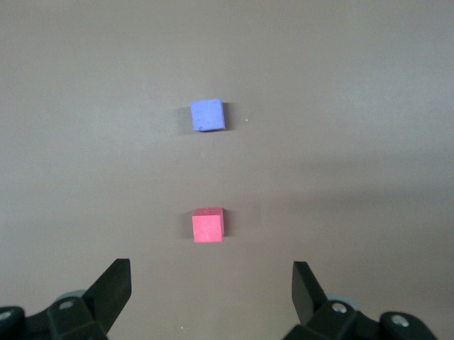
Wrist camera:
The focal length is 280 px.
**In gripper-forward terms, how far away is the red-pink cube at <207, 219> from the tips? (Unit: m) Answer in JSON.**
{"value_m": 0.418}

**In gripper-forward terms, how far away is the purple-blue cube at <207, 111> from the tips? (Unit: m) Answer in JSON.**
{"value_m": 0.406}

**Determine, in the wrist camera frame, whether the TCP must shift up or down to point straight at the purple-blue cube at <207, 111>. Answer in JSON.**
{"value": "up"}

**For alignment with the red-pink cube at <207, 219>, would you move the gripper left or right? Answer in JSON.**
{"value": "left"}

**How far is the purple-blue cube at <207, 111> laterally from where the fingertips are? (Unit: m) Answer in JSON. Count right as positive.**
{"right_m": -0.034}

